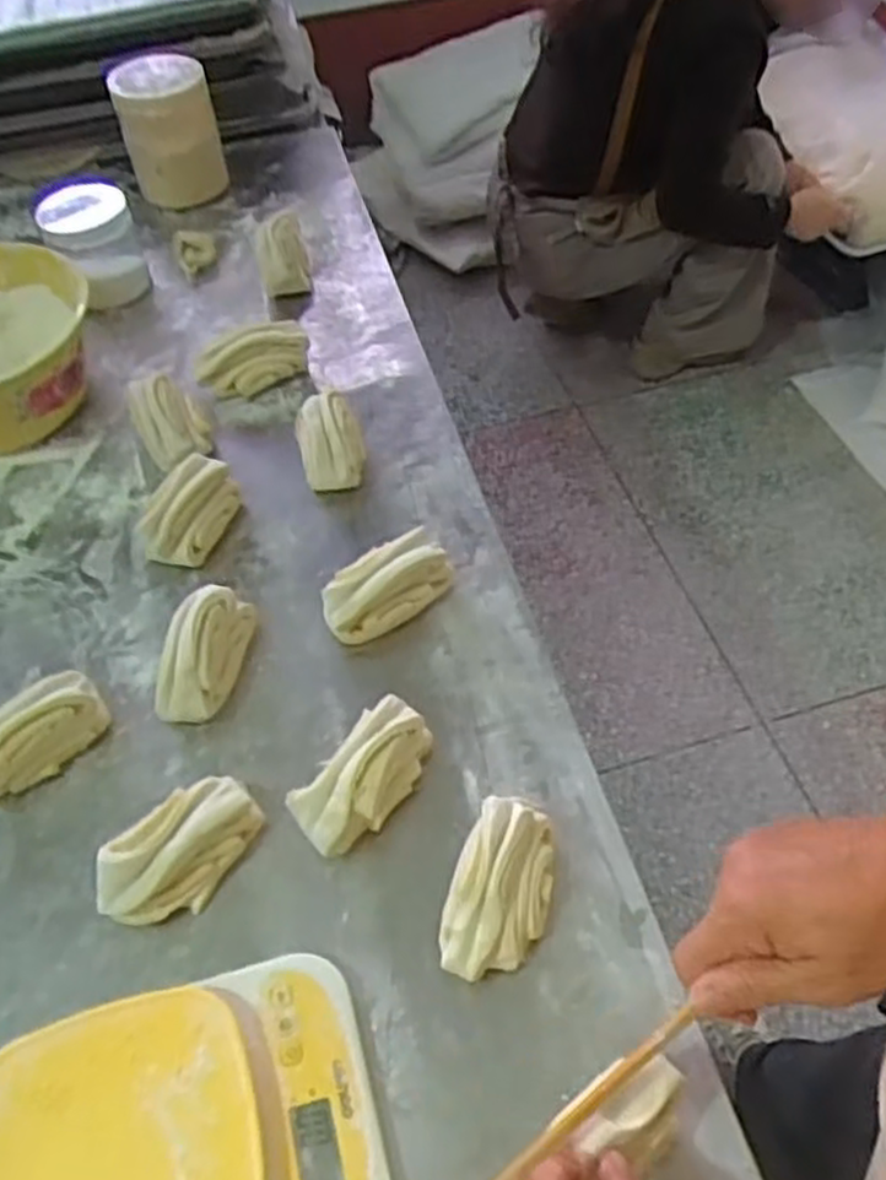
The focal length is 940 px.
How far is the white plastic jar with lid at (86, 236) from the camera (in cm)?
92.2
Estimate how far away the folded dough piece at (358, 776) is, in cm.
57.9
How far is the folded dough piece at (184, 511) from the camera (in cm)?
72.3
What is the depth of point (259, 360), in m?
0.81
